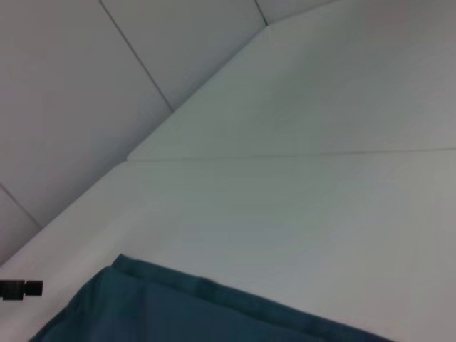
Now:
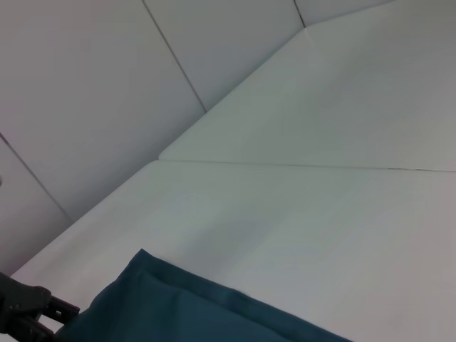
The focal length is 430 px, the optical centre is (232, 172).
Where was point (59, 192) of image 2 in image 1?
[25, 198]
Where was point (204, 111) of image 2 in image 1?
[171, 111]
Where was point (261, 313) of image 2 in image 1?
[229, 297]
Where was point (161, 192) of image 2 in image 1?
[129, 191]
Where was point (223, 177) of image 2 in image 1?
[190, 172]
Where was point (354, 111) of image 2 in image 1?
[315, 101]
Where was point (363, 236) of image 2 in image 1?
[325, 217]
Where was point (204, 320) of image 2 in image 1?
[173, 309]
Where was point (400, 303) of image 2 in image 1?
[360, 275]
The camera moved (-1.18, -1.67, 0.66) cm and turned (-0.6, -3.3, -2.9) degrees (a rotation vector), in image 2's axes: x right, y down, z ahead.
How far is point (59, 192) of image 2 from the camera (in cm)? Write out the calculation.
Same point in image 1: (25, 198)
Lens distortion: small
Without the rotation = (25, 198) rotated by (0.6, 3.3, 2.9) degrees = (54, 183)
Disparity in y = 183 - 192 = -9 px, too small to triangulate
Estimated depth ≈ 88.5 cm
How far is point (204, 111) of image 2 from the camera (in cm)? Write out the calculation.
Same point in image 1: (171, 111)
Lens distortion: small
Without the rotation = (171, 111) rotated by (0.6, 3.3, 2.9) degrees = (199, 104)
Disparity in y = 104 - 111 = -7 px, too small to triangulate
Estimated depth ≈ 105.0 cm
